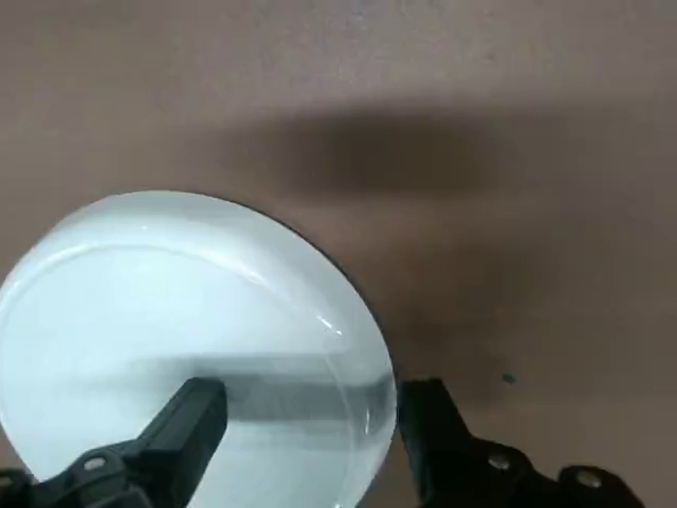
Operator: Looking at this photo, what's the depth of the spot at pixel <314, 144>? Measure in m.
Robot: 0.144
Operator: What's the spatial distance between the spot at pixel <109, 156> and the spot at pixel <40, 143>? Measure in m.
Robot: 0.029
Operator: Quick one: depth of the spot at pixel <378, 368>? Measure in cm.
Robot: 15.5
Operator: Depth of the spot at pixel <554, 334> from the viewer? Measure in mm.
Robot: 157
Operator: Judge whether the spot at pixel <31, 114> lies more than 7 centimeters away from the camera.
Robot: yes
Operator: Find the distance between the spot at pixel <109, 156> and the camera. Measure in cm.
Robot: 15.6
